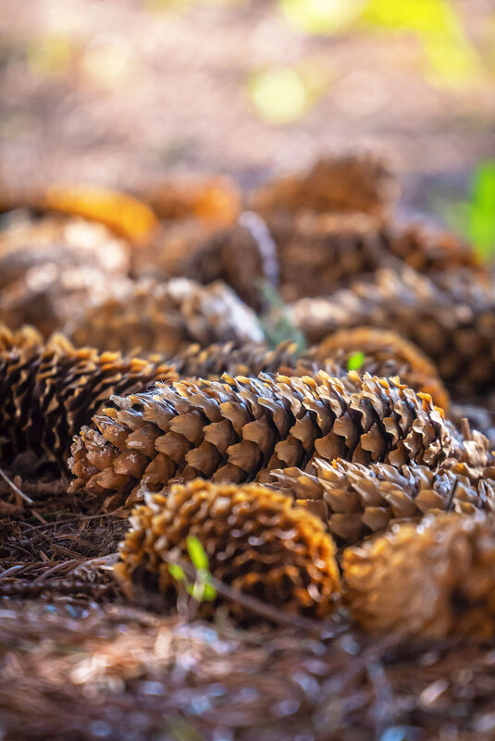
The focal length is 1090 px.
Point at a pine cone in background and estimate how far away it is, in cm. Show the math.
Position in the image: (255, 430)
Opposite edges: (72, 447), (441, 413)
Apparent size = sqrt((441 - 72)^2 + (447 - 413)^2) = 371 px
Physical size ≈ 11.5 cm
Depth = focal length * physical size / apparent size = 1090 * 11.5 / 371 = 33.8 cm
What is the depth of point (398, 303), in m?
0.50
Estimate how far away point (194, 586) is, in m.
0.28
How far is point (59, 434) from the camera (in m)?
0.37
